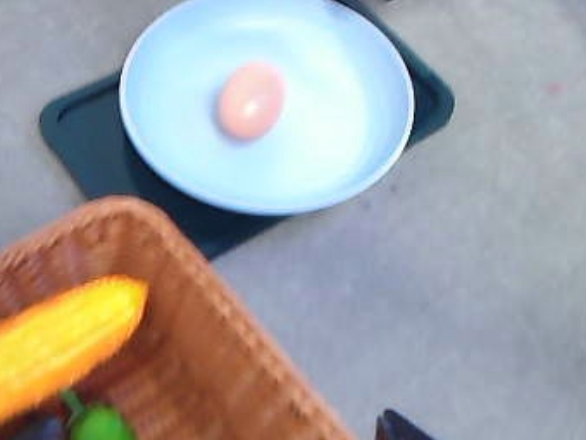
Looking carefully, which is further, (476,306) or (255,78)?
(255,78)

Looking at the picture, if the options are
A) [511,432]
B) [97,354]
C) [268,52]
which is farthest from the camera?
[268,52]

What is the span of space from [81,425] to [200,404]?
7.4 cm

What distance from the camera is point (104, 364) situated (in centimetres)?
45.0

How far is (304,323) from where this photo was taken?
1.617 ft

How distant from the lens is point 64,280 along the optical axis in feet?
1.480

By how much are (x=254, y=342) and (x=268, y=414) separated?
0.039m

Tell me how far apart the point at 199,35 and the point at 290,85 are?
0.080 meters

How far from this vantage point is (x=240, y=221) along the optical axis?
0.527 meters

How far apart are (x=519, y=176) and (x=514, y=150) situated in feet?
0.077

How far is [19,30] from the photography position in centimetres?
60.3

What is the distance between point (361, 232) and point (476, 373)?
0.389 ft

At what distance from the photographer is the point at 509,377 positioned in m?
0.491

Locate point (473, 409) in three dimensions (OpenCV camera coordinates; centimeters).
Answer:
(10.7, 11.4, 47.6)

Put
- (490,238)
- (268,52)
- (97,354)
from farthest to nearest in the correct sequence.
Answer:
(268,52), (490,238), (97,354)

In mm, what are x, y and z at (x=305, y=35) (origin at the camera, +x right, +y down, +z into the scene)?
(10, -143, 617)

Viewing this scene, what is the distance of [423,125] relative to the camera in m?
0.590

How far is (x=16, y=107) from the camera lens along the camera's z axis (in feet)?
1.839

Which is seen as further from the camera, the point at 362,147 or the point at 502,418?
the point at 362,147

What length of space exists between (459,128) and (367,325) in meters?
0.184

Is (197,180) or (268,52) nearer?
(197,180)

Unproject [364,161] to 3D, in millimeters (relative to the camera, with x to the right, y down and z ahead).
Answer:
(50, -41, 557)

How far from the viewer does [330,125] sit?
580 millimetres
